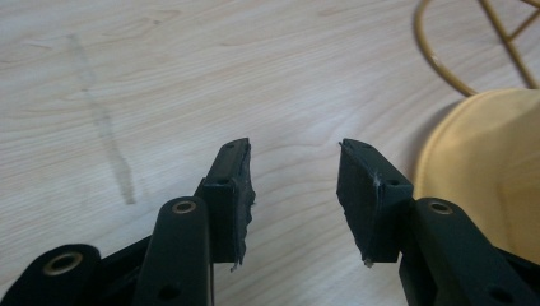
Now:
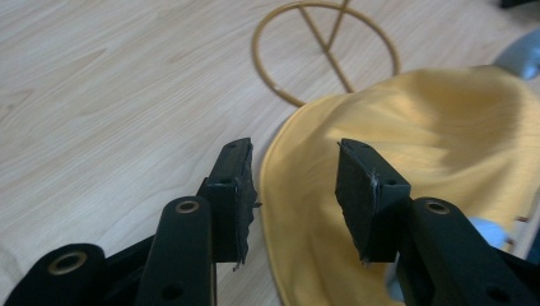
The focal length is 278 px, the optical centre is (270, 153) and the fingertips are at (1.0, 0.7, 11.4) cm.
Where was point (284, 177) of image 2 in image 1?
[458, 166]
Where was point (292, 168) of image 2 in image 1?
[475, 158]
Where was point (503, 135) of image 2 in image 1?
out of view
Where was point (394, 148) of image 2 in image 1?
out of view
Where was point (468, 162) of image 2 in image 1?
out of view
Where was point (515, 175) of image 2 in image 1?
out of view
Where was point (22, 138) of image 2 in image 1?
[160, 53]
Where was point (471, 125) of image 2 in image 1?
out of view
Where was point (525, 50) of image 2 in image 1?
out of view
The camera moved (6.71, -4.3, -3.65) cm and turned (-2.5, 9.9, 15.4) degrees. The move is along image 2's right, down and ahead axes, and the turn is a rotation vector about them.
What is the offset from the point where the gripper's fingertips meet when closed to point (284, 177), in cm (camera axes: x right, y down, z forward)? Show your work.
Same point in image 1: (458, 166)
Lens distortion: small
Corrected for the turn = (458, 166) rotated by (2.5, -9.9, -15.4) degrees = (391, 114)
Shift in x = 391 - 284 = 107 px
Pixels from centre = 391 - 270 = 121 px
Depth = (focal length · move right - pixels from centre · move ahead) / shift = (278 · 6.71 - 121 · (-3.65)) / 107 = (1865.38 - (-441.65)) / 107 = 2307.03 / 107 = 21.6 cm
Right of the camera = (x - centre x) · depth / focal length = (284 - 270) · 21.6 / 278 = 1.1 cm
Down from the camera = (y - centre y) · depth / focal length = (177 - 153) · 21.6 / 278 = 1.9 cm
From the fingertips = (right, down, depth) - fingertips = (1.1, 1.9, 21.6) - (1.0, 0.7, 11.4) = (0.1, 1.2, 10.2) cm
Between the fingers? no
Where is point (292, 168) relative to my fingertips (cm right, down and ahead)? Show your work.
Same point in image 1: (475, 158)
Lens distortion: small
Corrected for the turn = (475, 158) rotated by (2.5, -9.9, -15.4) degrees = (403, 103)
Shift in x = 403 - 292 = 111 px
Pixels from centre = 403 - 270 = 133 px
Depth = (focal length · move right - pixels from centre · move ahead) / shift = (278 · 6.71 - 133 · (-3.65)) / 111 = (1865.38 - (-485.45)) / 111 = 2350.83 / 111 = 21.2 cm
Right of the camera = (x - centre x) · depth / focal length = (292 - 270) · 21.2 / 278 = 1.7 cm
Down from the camera = (y - centre y) · depth / focal length = (168 - 153) · 21.2 / 278 = 1.1 cm
From the fingertips = (right, down, depth) - fingertips = (1.7, 1.1, 21.2) - (1.0, 0.7, 11.4) = (0.7, 0.4, 9.8) cm
Between the fingers? no
